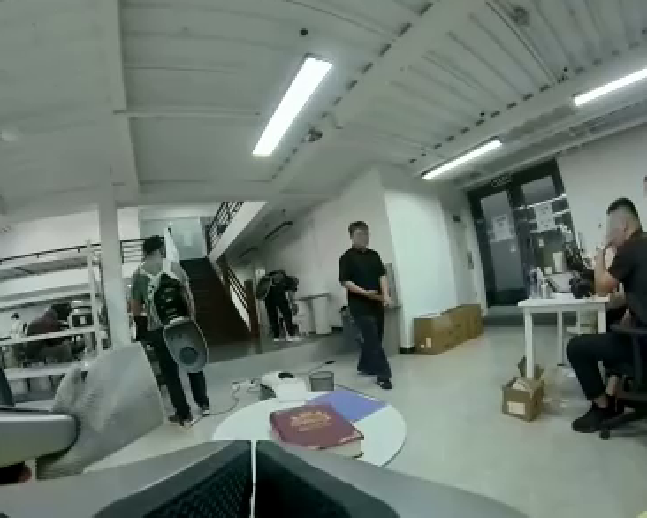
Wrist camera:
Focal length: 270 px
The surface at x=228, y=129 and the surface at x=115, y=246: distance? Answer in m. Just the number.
2.00

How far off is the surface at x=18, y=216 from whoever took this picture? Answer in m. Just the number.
2.13

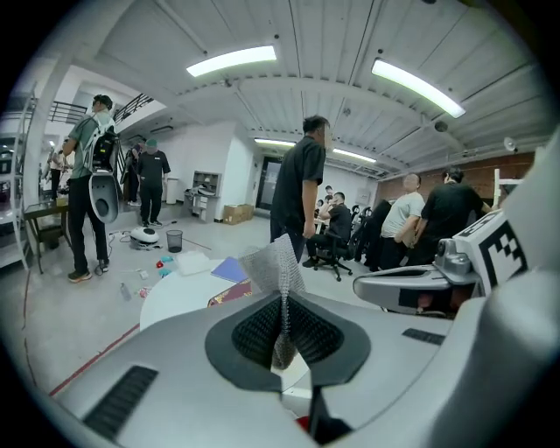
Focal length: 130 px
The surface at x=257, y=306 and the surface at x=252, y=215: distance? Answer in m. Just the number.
4.71

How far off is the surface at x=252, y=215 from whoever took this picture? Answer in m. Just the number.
4.65

